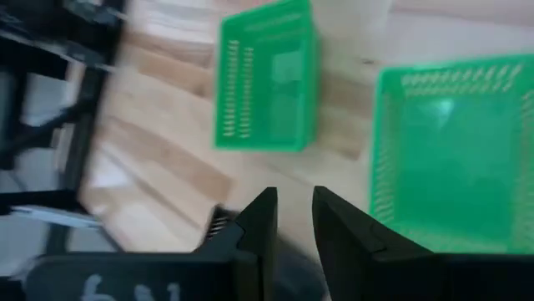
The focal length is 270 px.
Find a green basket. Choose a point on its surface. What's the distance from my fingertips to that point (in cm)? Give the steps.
Where the fingertips would meet: at (296, 199), depth: about 10.9 cm
Green basket: at (268, 65), depth: about 34.9 cm
Forward = object depth - fingertip depth = 34.9 - 10.9 = 24.0 cm
Right of the fingertips: about -1.3 cm
Down from the fingertips: about -13.0 cm
Distance = sqrt(forward^2 + right^2 + down^2) = sqrt(24.0^2 + (-1.3)^2 + (-13.0)^2) = 27.3 cm
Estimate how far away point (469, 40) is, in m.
0.238
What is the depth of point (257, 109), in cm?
34.4
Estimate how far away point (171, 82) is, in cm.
46.3
